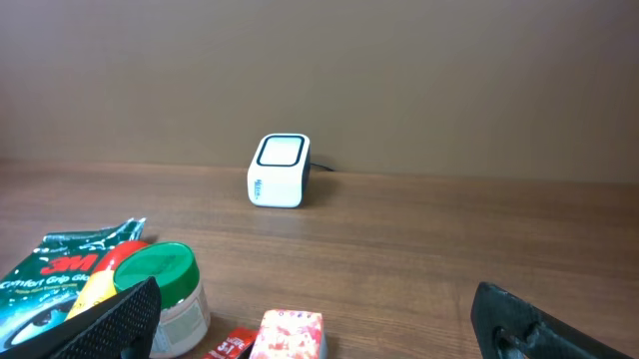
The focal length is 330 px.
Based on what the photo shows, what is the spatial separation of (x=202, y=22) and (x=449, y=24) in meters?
0.418

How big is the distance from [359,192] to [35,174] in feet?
2.313

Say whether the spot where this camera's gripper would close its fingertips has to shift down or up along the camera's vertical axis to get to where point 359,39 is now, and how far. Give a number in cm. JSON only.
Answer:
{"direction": "up", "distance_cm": 26.4}

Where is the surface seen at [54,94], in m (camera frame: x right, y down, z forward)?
(-0.571, -0.183, 0.698)

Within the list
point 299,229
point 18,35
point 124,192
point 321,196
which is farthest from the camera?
point 18,35

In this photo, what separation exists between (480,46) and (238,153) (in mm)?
477

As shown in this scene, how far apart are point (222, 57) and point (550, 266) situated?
1.943 ft

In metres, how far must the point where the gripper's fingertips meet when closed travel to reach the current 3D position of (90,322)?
0.055

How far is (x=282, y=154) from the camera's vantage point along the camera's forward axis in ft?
1.765

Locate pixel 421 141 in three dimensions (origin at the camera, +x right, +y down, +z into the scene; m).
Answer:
(0.190, -0.067, 0.584)

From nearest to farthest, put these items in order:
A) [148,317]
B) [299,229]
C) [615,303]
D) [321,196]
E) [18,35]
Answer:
1. [148,317]
2. [615,303]
3. [299,229]
4. [321,196]
5. [18,35]

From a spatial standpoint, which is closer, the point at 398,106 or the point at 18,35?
the point at 398,106

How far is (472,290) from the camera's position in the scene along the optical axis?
0.345m

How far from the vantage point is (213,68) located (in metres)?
0.603

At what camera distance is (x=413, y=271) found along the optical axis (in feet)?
1.233

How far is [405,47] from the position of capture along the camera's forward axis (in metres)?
0.524

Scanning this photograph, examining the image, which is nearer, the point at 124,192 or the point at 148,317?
the point at 148,317

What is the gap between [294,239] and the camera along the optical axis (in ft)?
1.449

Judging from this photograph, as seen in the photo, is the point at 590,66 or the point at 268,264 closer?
the point at 268,264

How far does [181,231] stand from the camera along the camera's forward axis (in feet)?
1.548

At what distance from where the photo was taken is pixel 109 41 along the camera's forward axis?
62.1cm

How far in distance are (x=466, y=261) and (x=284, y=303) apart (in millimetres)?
221

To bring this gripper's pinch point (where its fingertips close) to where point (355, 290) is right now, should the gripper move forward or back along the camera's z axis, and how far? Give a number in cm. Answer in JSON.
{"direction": "forward", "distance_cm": 25.7}

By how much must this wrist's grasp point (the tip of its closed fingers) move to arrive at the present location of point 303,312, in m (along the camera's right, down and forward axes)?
(-0.012, 0.087, 0.198)

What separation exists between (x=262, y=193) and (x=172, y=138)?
300mm

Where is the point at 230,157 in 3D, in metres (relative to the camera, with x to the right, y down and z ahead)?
(-0.181, -0.044, 0.678)

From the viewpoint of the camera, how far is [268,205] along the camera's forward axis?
0.523 meters
